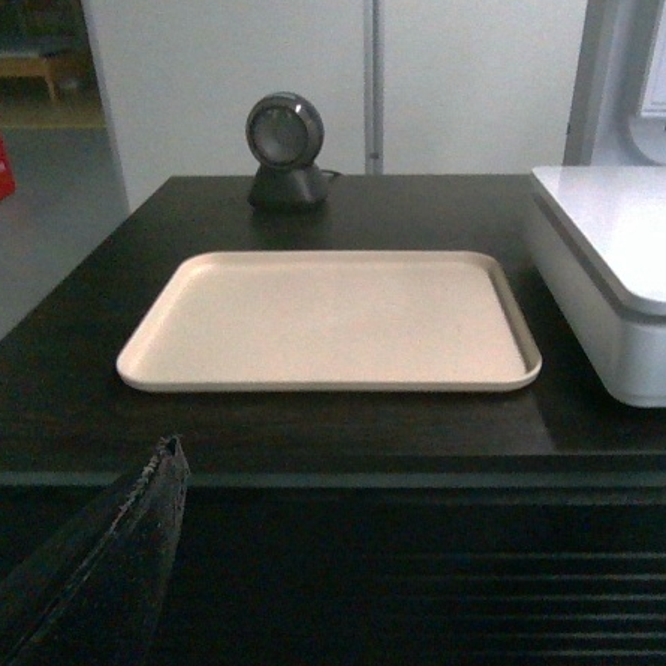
Q: Measure the sideways offset of the white platform located at (663, 341) from the jaws. [millimetres] A rough figure will do.
A: right: 162 mm
Q: Distance from the jaw tips to the beige tray located at (261, 319) along the approach axis in millimetres? A rough figure will do.
A: 361 mm
Q: Tell me whether the beige tray located at (261, 319) is left or right of the end effector.
A: left
